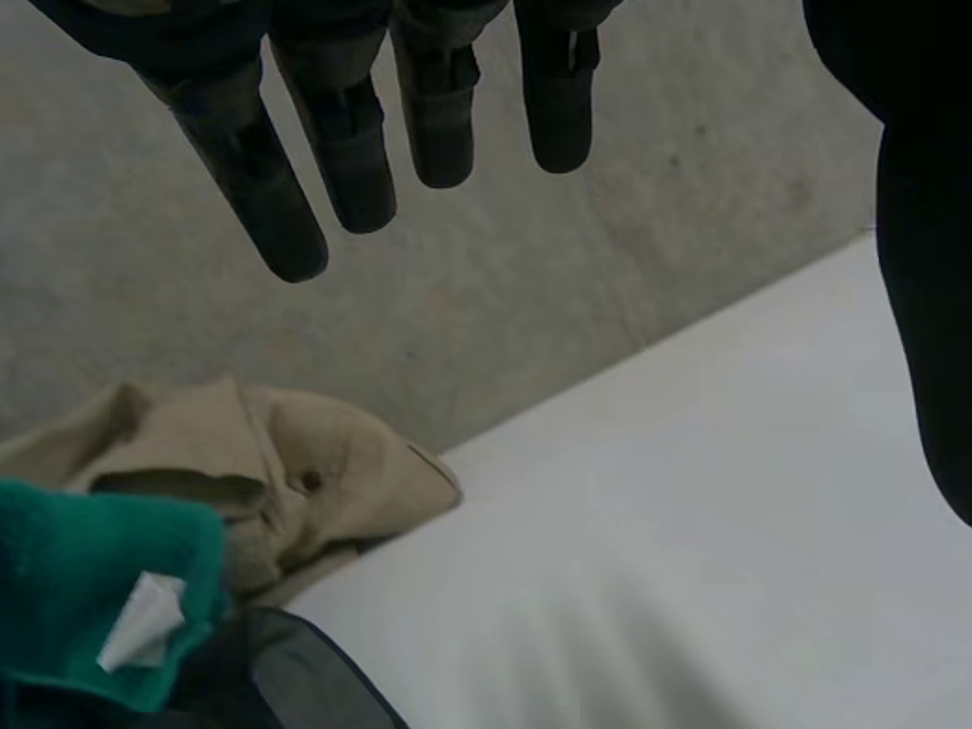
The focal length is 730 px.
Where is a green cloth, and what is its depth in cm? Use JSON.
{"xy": [64, 556], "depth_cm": 32.5}
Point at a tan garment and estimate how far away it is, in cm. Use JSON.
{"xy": [271, 481], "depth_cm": 49.0}
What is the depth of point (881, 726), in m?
0.226
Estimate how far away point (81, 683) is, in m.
0.305
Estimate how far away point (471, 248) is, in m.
0.680
